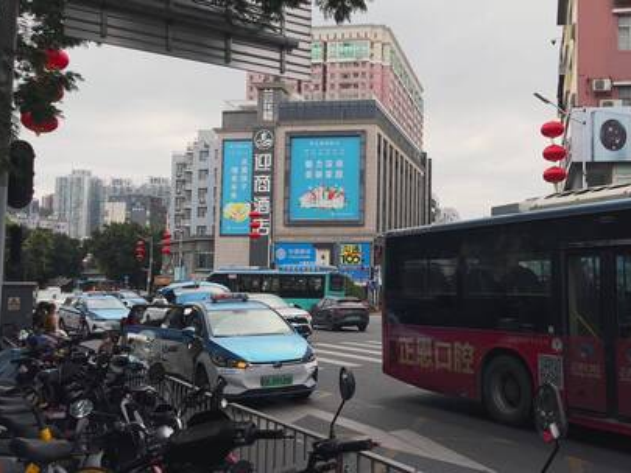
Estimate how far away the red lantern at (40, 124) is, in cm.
677.5
